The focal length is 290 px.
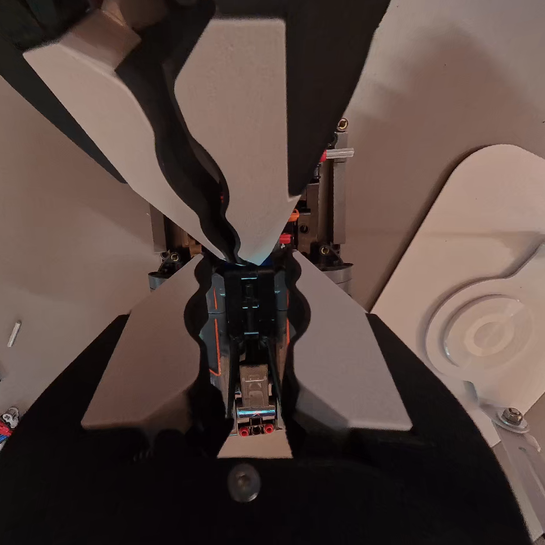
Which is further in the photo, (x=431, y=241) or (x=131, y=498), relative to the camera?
(x=431, y=241)

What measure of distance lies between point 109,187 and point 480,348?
28.7 cm

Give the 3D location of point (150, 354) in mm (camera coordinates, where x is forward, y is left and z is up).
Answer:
(75, 33, -22)

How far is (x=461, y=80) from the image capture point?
0.601 feet

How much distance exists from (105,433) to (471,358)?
0.256 m

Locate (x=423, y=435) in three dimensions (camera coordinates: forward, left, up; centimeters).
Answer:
(6.3, -3.1, -3.4)

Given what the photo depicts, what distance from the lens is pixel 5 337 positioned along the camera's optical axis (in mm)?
206

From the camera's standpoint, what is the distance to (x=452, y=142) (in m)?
0.193

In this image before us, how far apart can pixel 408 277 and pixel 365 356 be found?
6.06 inches

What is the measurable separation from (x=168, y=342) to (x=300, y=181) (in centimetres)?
5.7

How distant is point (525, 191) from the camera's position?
0.204 m

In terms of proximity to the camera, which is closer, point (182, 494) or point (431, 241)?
point (182, 494)

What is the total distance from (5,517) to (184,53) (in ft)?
0.292

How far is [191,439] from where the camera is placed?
0.717 feet

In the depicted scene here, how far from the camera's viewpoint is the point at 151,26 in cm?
7.2

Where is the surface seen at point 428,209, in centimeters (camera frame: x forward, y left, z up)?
(20.6, -10.3, 4.2)

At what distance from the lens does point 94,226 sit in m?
0.188

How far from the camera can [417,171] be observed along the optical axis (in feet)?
0.646

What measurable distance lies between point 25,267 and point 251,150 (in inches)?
8.30

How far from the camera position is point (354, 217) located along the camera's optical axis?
20.3 centimetres
